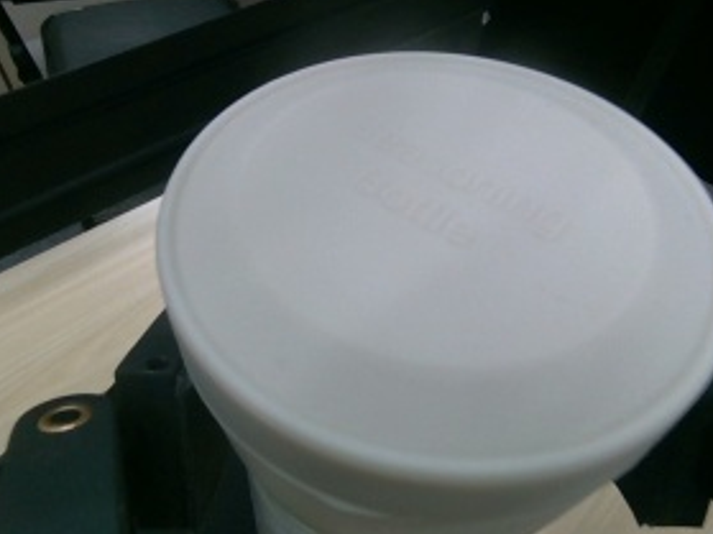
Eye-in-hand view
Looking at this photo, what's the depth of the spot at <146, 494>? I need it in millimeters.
Looks like 76 mm.
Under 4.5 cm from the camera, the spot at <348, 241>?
No.
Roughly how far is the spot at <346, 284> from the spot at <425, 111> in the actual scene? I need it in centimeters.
About 3.2 cm.
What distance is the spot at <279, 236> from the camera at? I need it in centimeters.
Maybe 6.4 cm.
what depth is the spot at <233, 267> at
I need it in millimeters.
Roughly 62 mm from the viewpoint.
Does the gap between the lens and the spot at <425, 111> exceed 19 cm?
No.
